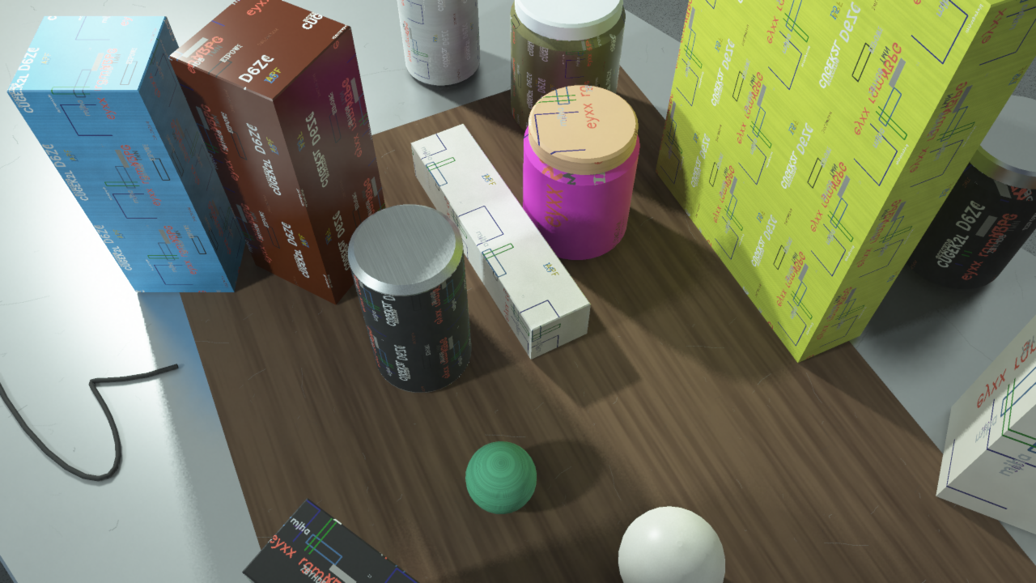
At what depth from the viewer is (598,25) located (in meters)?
0.608

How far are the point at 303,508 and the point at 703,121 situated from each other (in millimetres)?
379

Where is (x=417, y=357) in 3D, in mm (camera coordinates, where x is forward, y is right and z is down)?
(525, -62, 41)

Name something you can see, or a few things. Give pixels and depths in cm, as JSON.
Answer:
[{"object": "box", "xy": [501, 242], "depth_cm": 59.3}]

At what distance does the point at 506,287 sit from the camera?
57.1 cm

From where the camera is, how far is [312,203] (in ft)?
1.721

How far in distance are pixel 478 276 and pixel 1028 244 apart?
126.9 cm

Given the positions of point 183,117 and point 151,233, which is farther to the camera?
point 151,233

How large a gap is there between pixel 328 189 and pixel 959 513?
438 millimetres

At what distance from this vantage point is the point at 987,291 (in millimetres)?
616

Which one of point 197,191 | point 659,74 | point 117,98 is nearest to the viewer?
point 117,98

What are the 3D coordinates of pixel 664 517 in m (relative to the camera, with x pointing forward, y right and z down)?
(0.465, 0.080, 0.123)

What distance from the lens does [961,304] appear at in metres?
0.609

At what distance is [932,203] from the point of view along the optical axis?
47.2cm

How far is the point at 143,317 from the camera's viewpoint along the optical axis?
23.71 inches

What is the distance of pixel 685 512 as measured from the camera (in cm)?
47.0

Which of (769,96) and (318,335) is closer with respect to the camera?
(769,96)

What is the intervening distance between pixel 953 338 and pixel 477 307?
0.333 metres
